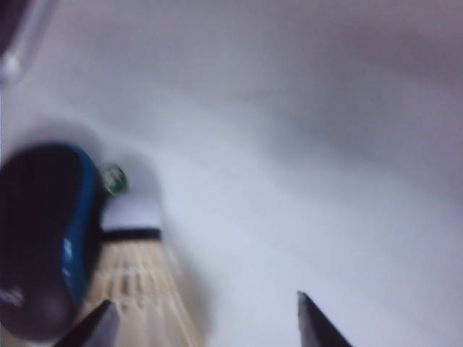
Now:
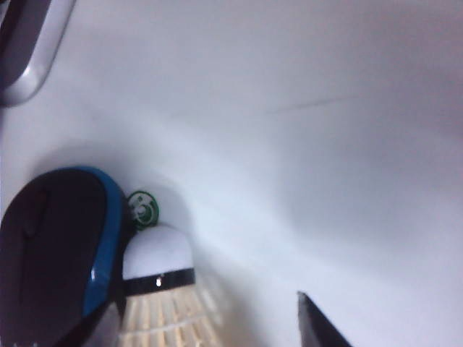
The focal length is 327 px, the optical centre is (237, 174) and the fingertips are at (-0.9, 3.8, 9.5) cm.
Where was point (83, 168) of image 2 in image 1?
[61, 144]
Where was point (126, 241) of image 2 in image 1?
[102, 201]
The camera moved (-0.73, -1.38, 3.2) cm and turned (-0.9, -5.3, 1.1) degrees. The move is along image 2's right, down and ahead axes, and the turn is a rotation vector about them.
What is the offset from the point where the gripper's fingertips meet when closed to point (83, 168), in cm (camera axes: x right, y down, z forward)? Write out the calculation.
Match in image 1: (61, 144)
Lens distortion: small
Corrected for the turn = (61, 144) rotated by (0.9, 5.3, -1.1) degrees = (97, 143)
Disparity in y = 143 - 168 = -25 px
Pixels from centre = 143 - 174 = -31 px
Depth = (focal length * move down - pixels from centre * move ahead) / disparity = (327 * (-1.38) - (-31) * 3.2) / (-25) = (-451.26 - (-99.2)) / (-25) = -352.06 / (-25) = 14.1 cm
Right of the camera = (x - centre x) * depth / focal length = (83 - 237) * 14.1 / 327 = -6.6 cm
Down from the camera = (y - centre y) * depth / focal length = (168 - 174) * 14.1 / 327 = -0.3 cm
Offset = (right, down, depth) - fingertips = (-6.6, -0.3, 14.1) - (-0.9, 3.8, 9.5) = (-5.7, -4.1, 4.6) cm
Would closing now pinch that exact spot? no
